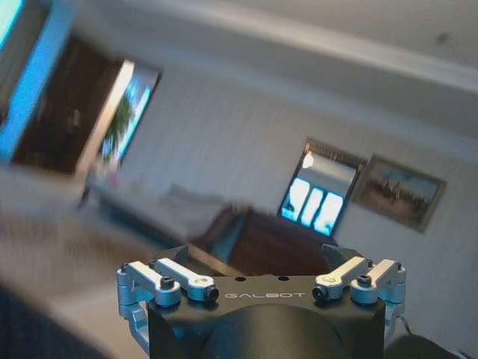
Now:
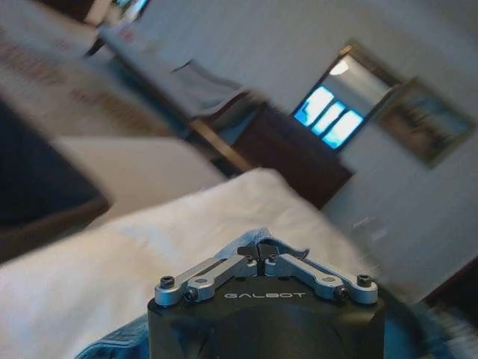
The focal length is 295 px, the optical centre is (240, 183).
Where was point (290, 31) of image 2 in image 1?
[255, 143]
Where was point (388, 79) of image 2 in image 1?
[351, 162]
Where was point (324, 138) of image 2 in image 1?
[315, 227]
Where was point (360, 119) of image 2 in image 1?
[341, 199]
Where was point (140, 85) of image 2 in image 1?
[130, 220]
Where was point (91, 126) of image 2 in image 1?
[87, 274]
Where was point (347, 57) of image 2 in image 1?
[310, 153]
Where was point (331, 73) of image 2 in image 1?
[302, 167]
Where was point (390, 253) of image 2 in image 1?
[423, 331]
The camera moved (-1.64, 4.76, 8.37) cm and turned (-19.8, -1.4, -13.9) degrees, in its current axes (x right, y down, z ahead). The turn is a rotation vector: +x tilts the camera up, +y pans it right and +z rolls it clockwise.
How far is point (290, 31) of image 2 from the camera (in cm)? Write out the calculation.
Match in image 1: (255, 143)
Lens distortion: small
With the camera's turn undone = (255, 143) rotated by (19.8, 1.4, 13.9) degrees = (288, 37)
Shift in y = 37 − 31 = 6 px, too small to triangulate
Depth ≈ 327.9 cm
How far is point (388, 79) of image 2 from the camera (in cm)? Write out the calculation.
Match in image 1: (351, 162)
Lens distortion: small
With the camera's turn undone = (351, 162) rotated by (19.8, 1.4, 13.9) degrees = (383, 85)
Shift in y = 85 − 79 = 6 px, too small to triangulate
Depth ≈ 305.7 cm
